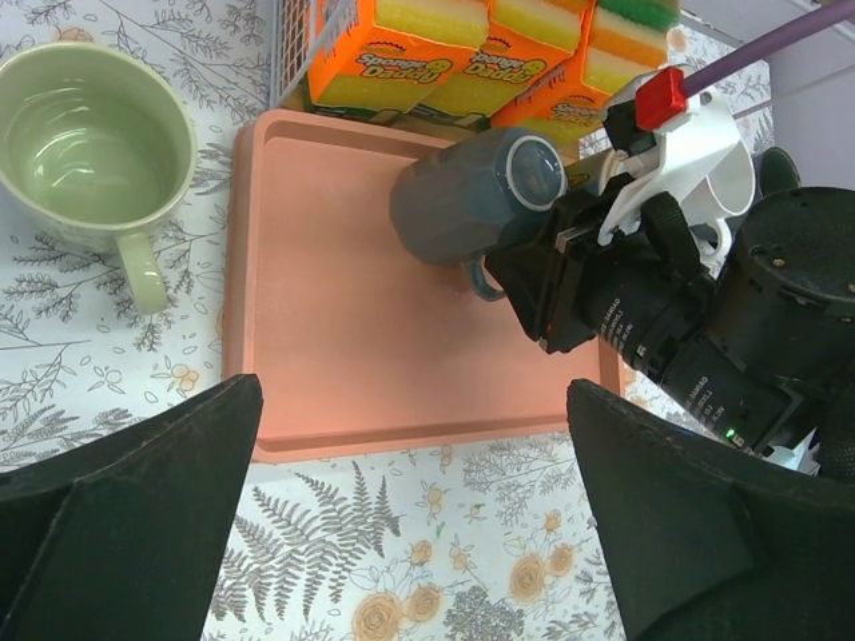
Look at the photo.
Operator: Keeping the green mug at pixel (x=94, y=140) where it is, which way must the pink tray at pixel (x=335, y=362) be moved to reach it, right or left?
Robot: Left.
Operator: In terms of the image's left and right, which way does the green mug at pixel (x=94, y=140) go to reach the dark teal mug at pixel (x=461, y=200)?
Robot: Right.
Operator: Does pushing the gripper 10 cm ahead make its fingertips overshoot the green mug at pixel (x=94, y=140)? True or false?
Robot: False.
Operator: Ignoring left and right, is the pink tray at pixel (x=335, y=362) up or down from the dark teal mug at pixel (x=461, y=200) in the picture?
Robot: Down.
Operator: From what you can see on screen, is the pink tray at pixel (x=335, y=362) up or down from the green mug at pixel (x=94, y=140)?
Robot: Down.
